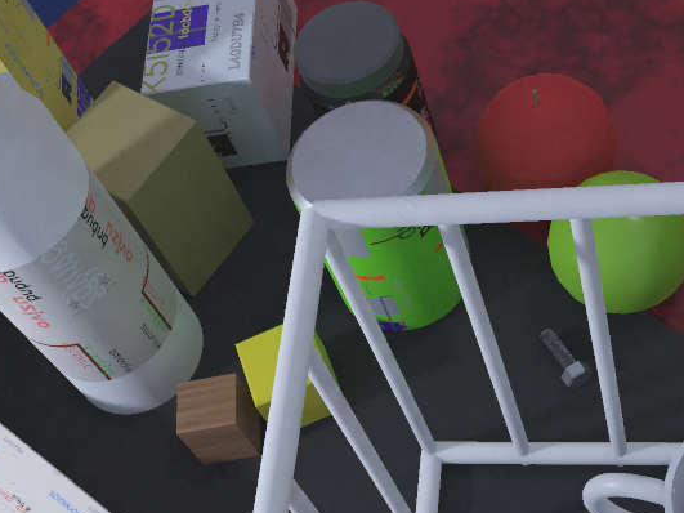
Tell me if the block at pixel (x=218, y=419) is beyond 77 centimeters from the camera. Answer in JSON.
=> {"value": false}
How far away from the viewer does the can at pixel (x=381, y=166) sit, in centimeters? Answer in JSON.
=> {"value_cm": 57.5}
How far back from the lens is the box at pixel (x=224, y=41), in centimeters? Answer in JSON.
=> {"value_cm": 69.5}
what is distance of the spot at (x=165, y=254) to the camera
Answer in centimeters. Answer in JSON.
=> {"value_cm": 66.4}
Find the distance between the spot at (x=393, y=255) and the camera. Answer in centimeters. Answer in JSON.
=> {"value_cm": 58.9}
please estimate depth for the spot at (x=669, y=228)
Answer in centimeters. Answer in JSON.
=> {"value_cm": 58.0}
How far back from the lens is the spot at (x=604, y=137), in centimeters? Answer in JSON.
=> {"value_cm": 62.8}
